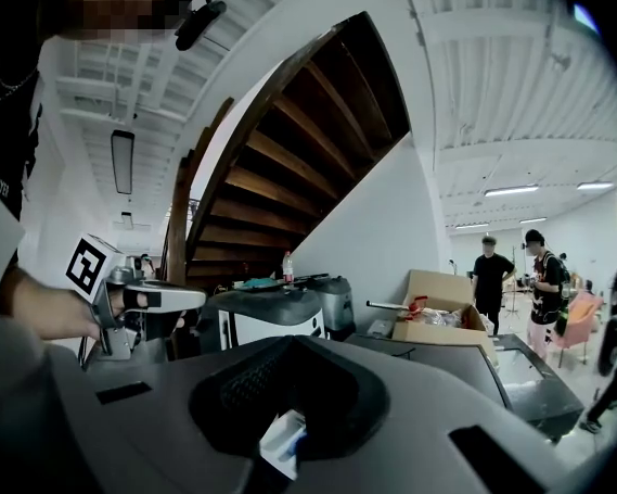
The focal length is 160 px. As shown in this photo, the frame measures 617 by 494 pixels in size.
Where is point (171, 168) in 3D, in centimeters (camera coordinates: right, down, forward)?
(-174.6, -103.4, 160.8)

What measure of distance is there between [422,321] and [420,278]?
66.8cm

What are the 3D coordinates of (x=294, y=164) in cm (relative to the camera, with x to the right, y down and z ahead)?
(-10.4, -63.8, 118.8)

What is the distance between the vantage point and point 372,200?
1658 millimetres

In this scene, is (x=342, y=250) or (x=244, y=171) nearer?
(x=244, y=171)

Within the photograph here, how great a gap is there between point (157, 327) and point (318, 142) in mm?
1323

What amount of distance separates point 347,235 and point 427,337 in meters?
1.28

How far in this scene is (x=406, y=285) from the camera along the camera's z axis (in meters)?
1.46

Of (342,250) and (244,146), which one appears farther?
(342,250)

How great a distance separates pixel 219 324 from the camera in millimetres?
679

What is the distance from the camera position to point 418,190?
4.729ft

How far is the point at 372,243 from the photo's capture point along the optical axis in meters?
1.65

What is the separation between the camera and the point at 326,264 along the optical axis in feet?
6.25

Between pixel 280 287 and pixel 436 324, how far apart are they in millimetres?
946

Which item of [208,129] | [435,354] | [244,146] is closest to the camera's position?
[435,354]

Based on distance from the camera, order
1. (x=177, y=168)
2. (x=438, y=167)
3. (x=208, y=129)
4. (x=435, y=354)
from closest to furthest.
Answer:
(x=435, y=354)
(x=208, y=129)
(x=177, y=168)
(x=438, y=167)

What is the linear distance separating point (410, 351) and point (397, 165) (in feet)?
5.59

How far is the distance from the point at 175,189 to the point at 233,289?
1.23m

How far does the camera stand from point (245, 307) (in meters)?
0.67

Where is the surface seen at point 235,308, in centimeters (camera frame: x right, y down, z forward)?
(-32.8, 28.0, 67.0)

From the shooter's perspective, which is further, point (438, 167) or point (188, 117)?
point (438, 167)

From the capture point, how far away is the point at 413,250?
1452mm

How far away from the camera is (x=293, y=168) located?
1.18 m
